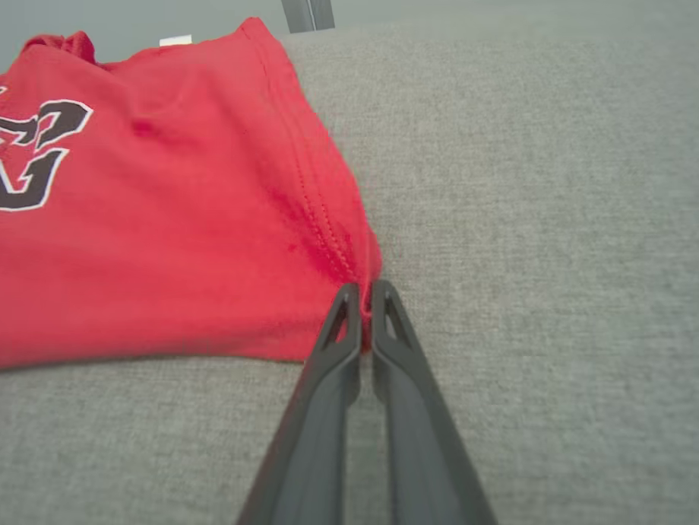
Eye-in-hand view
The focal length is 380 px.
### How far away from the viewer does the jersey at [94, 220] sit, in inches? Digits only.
6.0

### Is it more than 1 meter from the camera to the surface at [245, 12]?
No.

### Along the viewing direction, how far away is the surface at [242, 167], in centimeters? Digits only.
15.9

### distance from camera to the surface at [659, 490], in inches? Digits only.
3.1

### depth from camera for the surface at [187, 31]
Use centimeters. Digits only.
60.1

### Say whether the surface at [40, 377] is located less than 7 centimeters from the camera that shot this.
No.

